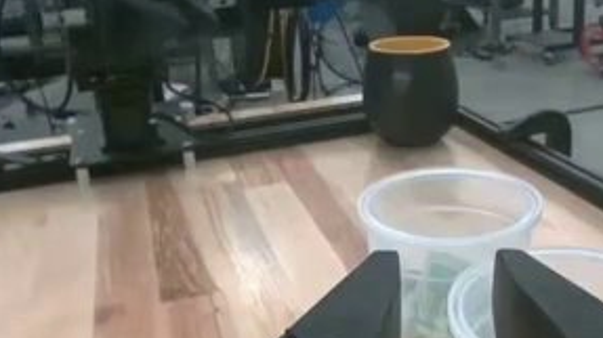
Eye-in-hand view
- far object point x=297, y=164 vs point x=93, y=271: point x=297, y=164
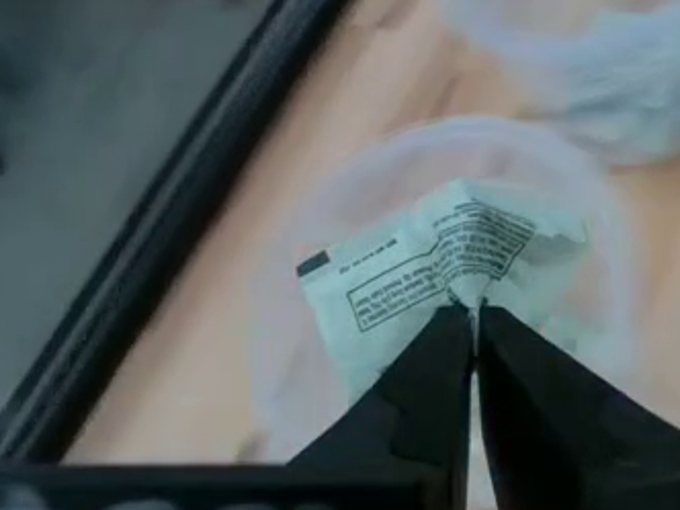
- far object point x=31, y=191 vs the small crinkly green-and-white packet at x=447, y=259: point x=31, y=191
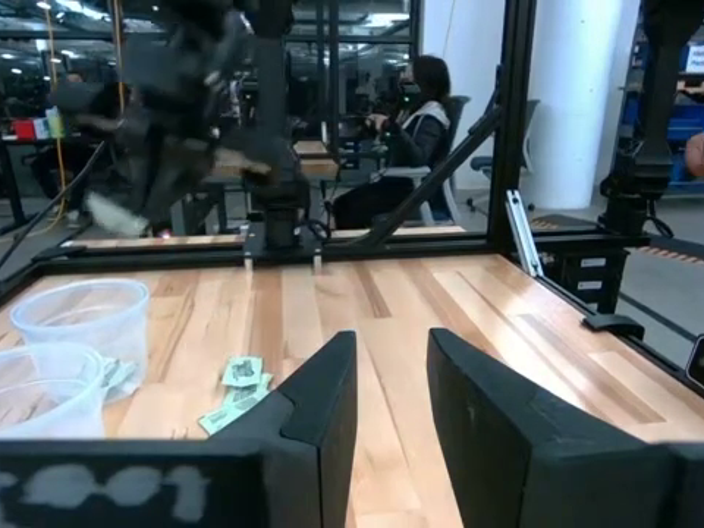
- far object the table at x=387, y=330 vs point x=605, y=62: point x=605, y=62
